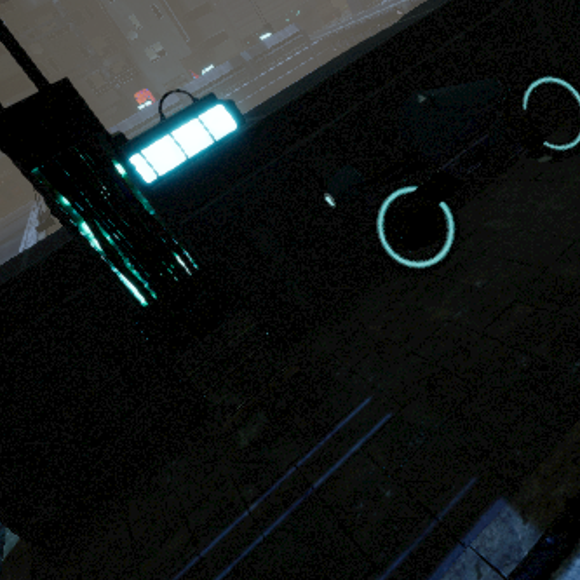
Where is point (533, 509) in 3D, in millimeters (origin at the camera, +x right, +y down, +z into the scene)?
(1297, 1142, 2839)

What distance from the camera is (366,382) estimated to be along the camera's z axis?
4570mm

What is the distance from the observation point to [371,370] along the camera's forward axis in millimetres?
4660

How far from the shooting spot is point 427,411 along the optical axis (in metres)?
3.89

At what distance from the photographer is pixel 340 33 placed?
145 ft

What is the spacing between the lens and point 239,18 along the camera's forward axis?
55.2 metres

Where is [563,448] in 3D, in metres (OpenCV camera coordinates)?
(1.56, 0.89, 2.99)

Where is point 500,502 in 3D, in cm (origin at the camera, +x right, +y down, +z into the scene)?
(118, 116, 302)

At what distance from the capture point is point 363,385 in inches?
180

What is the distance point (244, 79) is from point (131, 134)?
396 inches

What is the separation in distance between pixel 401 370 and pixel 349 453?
2.61ft

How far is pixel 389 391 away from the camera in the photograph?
4.32 metres

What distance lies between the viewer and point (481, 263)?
4962 millimetres

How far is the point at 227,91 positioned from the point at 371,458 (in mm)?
46422

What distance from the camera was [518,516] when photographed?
9.41ft
